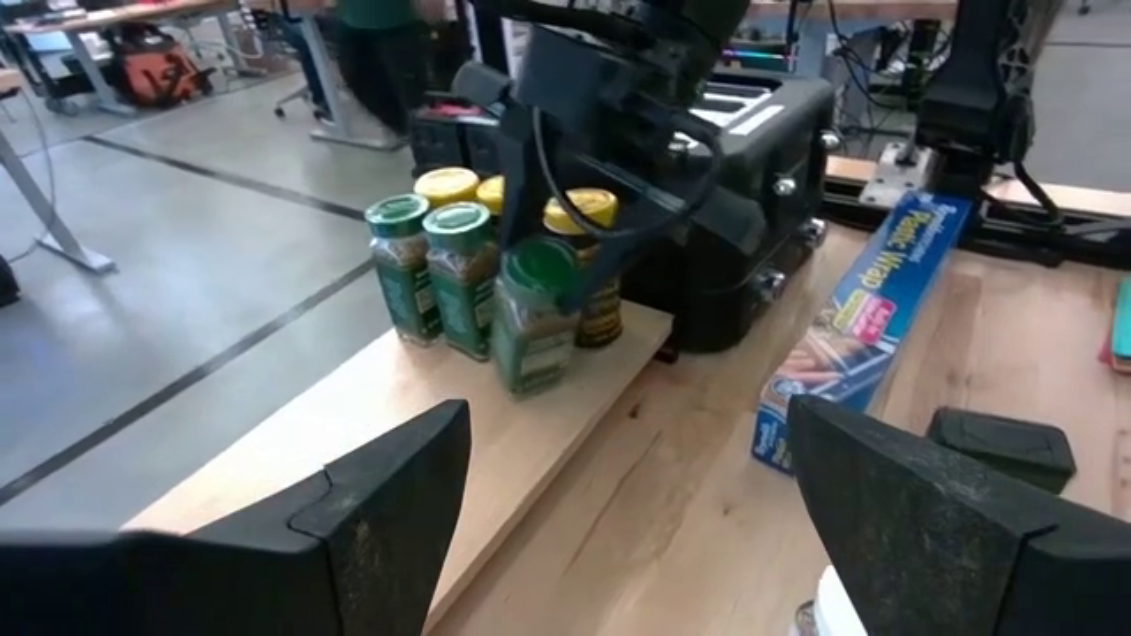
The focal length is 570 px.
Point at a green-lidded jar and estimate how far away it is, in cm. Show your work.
Location: (456, 223)
Opposite edges: (457, 203), (473, 358)
Apparent size = sqrt((473 - 457)^2 + (358 - 203)^2) = 156 px
Physical size: about 11.2 cm
Distance from the camera = focal length * physical size / apparent size = 570 * 11.2 / 156 = 40.9 cm
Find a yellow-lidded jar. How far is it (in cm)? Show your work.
Location: (446, 186)
Opposite edges: (416, 192), (477, 180)
Apparent size = sqrt((477 - 416)^2 + (192 - 180)^2) = 62 px
Physical size: about 4.6 cm
Distance from the camera = focal length * physical size / apparent size = 570 * 4.6 / 62 = 42.3 cm
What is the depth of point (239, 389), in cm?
180.7
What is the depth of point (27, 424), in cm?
176.7
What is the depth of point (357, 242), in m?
2.55
